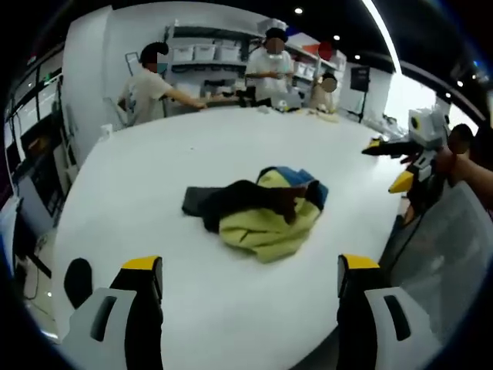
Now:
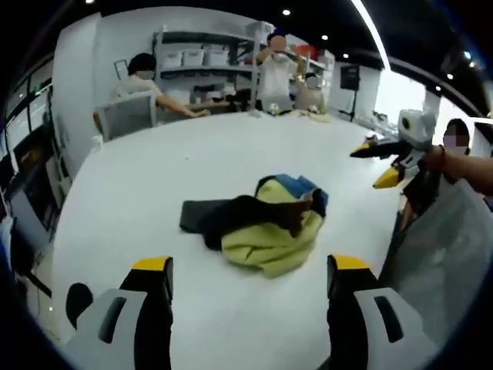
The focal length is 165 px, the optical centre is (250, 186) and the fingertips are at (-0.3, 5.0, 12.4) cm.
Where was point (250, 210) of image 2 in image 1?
[247, 194]
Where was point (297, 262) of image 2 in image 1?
[291, 249]
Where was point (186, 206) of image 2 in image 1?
[190, 192]
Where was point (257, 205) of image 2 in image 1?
[254, 189]
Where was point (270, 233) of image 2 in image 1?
[265, 218]
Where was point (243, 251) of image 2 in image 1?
[238, 233]
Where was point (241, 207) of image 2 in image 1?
[239, 191]
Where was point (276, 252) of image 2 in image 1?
[269, 237]
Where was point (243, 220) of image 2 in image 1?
[241, 204]
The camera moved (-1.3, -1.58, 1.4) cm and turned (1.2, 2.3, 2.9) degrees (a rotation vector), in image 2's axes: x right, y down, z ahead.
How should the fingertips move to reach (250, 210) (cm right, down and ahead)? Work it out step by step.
In image 1: (247, 194)
Lens distortion: small
Corrected for the turn = (247, 194) rotated by (-1.2, -2.3, -2.9) degrees = (241, 198)
Parallax in y = 198 − 210 = -12 px
Pixels from centre = 198 − 186 = 12 px
Depth = (focal length × move down − pixels from centre × move ahead) / parallax = (165 × (-1.58) − 12 × 1.4) / (-12) = (-260.7 − 16.8) / (-12) = -277.5 / (-12) = 23.1 cm
Right of the camera = (x − centre x) × depth / focal length = (250 − 250) × 23.1 / 165 = 0.0 cm
Down from the camera = (y − centre y) × depth / focal length = (210 − 186) × 23.1 / 165 = 3.4 cm
Offset = (right, down, depth) − fingertips = (0.0, 3.4, 23.1) − (-0.3, 5.0, 12.4) = (0.3, -1.6, 10.7) cm
Between the fingers? no
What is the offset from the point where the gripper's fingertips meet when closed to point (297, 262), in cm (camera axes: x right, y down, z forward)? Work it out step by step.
In image 1: (291, 249)
Lens distortion: too large to triangulate
Depth by eye ≈ 23.4 cm
Right of the camera ≈ 7.5 cm
Down from the camera ≈ 12.1 cm
Offset = (right, down, depth) − fingertips = (7.5, 12.1, 23.4) − (-0.3, 5.0, 12.4) = (7.8, 7.1, 11.0) cm
Between the fingers? no
